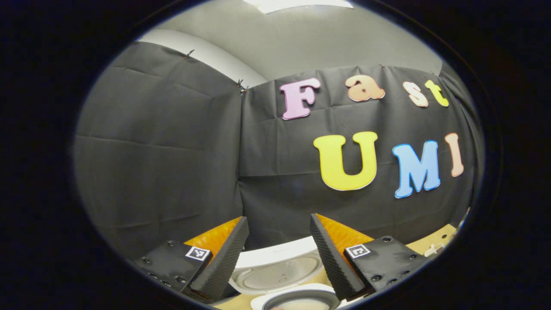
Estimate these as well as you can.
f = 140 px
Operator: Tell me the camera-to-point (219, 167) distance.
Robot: 32.3 inches
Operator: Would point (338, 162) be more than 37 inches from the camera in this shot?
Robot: No
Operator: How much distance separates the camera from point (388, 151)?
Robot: 21.6 inches
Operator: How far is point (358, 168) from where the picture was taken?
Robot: 24.6 inches
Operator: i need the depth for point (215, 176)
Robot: 30.6 inches
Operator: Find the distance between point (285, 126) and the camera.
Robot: 35.1 inches
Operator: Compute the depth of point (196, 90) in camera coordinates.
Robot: 28.1 inches
